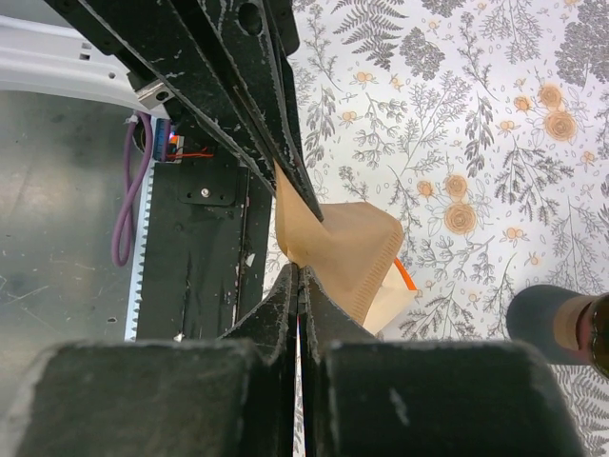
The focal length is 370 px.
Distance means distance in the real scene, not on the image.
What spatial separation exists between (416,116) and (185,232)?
324 mm

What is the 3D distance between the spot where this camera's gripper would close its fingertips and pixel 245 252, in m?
0.314

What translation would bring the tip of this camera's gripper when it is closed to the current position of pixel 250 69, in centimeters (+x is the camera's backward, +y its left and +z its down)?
(2.8, 1.5, -7.0)

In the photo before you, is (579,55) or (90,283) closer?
(90,283)

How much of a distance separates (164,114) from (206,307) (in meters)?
0.219

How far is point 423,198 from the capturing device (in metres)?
0.460

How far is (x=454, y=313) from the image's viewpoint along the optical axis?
44.1 centimetres

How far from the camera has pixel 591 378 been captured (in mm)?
431

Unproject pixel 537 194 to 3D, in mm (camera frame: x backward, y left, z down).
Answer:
(-461, -292, -44)

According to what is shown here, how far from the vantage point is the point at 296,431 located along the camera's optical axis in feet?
0.322

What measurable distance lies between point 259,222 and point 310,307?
1.210 ft

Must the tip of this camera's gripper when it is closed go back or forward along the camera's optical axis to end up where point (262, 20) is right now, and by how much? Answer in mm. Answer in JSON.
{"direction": "back", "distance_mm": 34}

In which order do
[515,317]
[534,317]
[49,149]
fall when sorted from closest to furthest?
1. [534,317]
2. [515,317]
3. [49,149]

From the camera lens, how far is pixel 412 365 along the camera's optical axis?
0.032 meters

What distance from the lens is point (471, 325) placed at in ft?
1.441

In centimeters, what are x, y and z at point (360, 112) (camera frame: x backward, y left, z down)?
(-47.5, -7.3, -14.9)

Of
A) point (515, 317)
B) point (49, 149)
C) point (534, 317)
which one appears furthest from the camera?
point (49, 149)

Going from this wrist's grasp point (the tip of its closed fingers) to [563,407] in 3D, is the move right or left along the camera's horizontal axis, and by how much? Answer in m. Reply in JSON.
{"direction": "right", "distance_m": 0.024}

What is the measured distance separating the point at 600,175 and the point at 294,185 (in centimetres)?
49.5

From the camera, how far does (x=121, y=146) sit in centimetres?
46.4

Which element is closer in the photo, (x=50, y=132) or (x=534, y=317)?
(x=534, y=317)

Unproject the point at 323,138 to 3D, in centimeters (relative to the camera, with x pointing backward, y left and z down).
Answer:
(-47.0, -2.5, -11.5)

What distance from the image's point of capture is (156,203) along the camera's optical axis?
0.454m

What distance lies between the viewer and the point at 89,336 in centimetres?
43.3

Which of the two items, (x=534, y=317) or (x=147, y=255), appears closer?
(x=534, y=317)

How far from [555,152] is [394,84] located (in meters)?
0.221

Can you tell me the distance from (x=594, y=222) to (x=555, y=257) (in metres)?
0.068
